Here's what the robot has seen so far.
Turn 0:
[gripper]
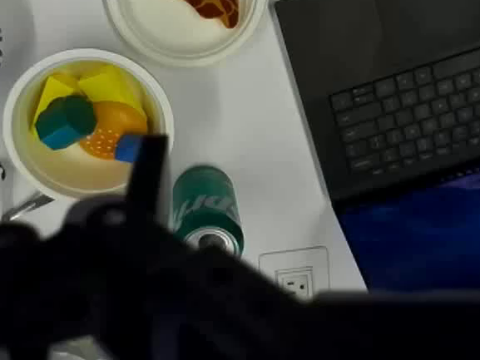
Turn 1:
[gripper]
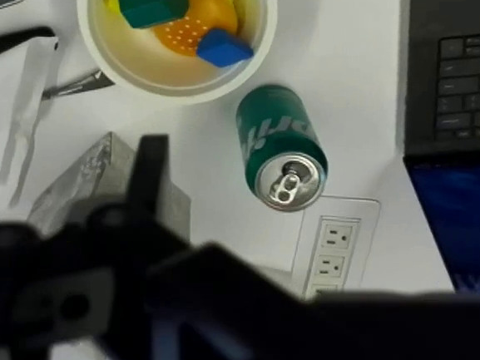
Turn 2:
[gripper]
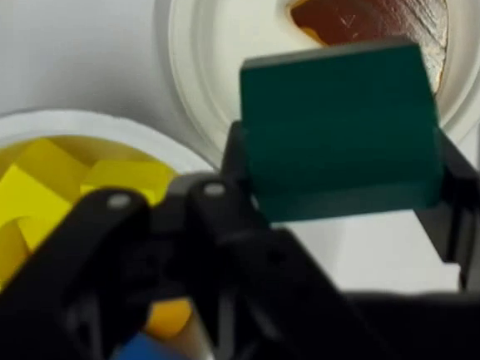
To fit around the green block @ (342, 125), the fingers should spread forty-four millimetres.
